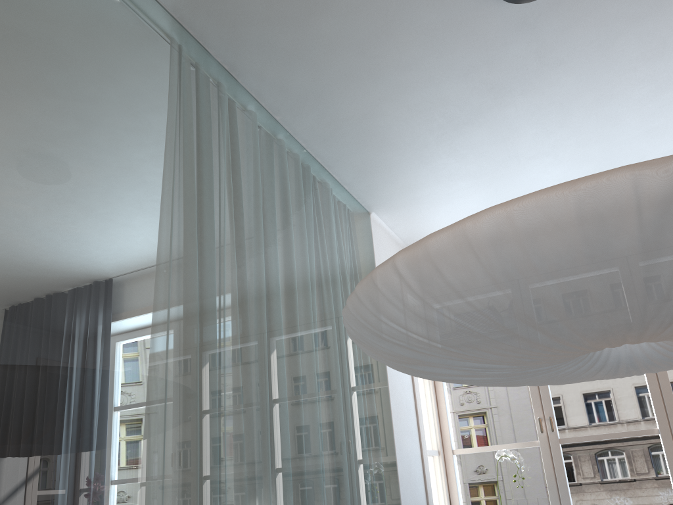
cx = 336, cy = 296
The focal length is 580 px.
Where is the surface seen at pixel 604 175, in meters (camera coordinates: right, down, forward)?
(0.43, -0.19, 0.94)

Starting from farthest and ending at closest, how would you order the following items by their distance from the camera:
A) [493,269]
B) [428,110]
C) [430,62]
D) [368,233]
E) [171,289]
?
[368,233] → [428,110] → [430,62] → [171,289] → [493,269]

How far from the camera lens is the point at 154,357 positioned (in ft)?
5.20

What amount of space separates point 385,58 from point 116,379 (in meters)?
1.61

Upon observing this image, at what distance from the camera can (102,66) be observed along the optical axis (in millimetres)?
1637

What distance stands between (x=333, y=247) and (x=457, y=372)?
1461mm

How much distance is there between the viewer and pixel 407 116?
2.68m

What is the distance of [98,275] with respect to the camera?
4.80ft

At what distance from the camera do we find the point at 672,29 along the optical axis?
7.48ft

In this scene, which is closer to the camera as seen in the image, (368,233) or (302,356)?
(302,356)

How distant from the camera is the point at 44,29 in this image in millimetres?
1466

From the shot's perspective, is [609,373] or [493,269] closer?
[493,269]

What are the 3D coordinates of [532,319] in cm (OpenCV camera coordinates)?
(39, 5, 116)

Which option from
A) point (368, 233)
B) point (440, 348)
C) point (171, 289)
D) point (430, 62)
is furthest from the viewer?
point (368, 233)

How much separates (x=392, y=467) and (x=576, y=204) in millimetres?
2341

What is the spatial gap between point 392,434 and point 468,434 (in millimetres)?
60194

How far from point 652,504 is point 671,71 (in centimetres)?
5711

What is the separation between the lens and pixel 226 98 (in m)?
2.24

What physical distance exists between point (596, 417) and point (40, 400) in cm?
5989

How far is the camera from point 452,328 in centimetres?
127

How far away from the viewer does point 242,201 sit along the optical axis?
2.20 meters

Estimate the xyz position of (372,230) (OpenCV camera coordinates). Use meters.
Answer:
(0.22, -0.40, 3.57)

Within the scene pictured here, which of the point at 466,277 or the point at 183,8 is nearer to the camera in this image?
the point at 466,277
